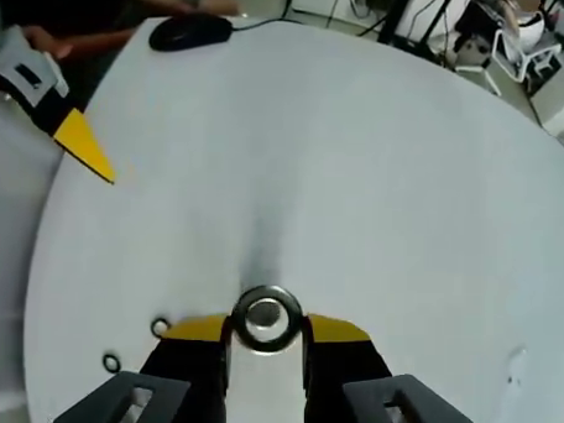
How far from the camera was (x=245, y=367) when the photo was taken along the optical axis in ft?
0.58

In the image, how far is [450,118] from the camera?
0.29 meters

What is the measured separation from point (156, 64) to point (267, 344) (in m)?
0.32

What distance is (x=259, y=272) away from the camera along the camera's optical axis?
20.4cm

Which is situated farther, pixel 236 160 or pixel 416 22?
pixel 416 22

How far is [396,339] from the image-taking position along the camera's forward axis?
200mm

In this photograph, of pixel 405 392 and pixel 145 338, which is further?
pixel 145 338

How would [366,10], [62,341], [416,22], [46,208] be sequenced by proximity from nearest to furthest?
1. [62,341]
2. [46,208]
3. [416,22]
4. [366,10]

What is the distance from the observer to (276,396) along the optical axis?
173 millimetres

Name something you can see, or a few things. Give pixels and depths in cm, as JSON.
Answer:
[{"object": "large washer", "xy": [266, 296], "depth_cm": 12.8}]

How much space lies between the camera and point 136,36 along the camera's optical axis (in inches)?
10.80

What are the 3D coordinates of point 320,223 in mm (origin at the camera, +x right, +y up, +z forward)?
(33, -10, 223)

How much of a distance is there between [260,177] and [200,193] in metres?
0.05

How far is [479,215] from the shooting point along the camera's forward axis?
25.3 centimetres

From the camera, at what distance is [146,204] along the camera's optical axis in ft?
0.68

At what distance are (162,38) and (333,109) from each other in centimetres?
22.5

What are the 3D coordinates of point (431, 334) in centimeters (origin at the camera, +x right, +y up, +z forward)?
(14.6, -11.8, 20.4)

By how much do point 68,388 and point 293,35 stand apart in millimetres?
492
